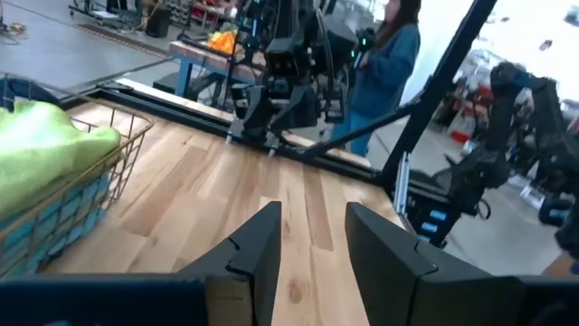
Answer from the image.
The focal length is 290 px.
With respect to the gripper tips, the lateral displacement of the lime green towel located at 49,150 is 19.4 cm left.
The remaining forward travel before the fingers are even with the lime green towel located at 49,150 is 11.3 cm.
